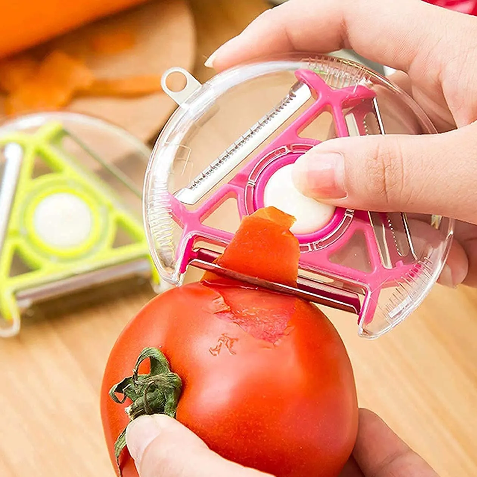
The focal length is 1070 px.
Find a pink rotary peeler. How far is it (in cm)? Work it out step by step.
Pixel: (264, 178)
Edge pixels: (164, 89), (438, 273)
Span in the image = sqrt((438 - 164)^2 + (273 - 89)^2) = 330 px
Real span: about 9.5 cm
Depth = focal length * real span / span in the image = 1070 * 9.5 / 330 = 30.8 cm
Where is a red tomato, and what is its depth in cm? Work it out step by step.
Pixel: (244, 381)
Edge pixels: (117, 342), (355, 417)
Span in the image = sqrt((355 - 117)^2 + (417 - 342)^2) = 250 px
Real span: about 6.4 cm
Depth = focal length * real span / span in the image = 1070 * 6.4 / 250 = 27.4 cm
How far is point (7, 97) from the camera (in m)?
0.407
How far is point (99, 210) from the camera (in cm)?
38.5
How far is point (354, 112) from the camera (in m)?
0.316
